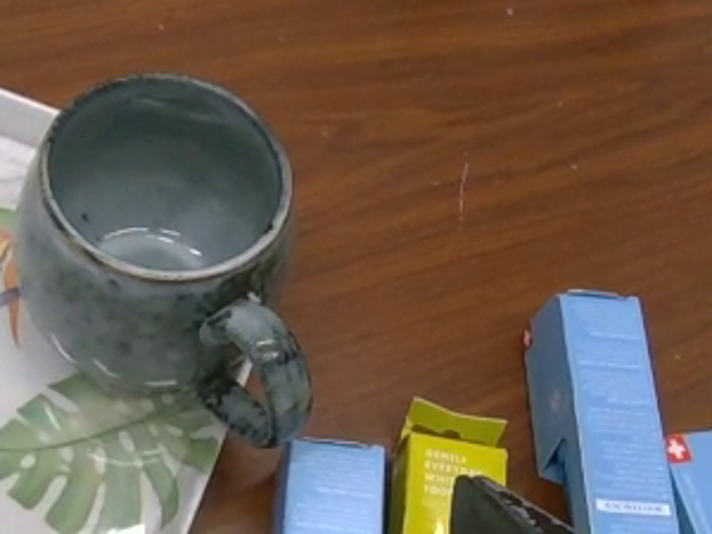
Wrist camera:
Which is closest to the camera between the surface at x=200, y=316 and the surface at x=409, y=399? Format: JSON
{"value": "surface at x=200, y=316"}
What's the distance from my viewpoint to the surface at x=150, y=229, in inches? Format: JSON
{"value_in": 14.2}
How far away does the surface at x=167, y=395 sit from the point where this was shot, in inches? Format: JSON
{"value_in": 13.4}
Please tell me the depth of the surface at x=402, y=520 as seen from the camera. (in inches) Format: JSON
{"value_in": 12.2}
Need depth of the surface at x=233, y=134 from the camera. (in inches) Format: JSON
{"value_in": 12.5}
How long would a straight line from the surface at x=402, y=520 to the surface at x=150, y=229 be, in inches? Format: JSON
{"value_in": 5.8}
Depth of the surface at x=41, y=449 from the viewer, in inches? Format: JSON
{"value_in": 12.5}
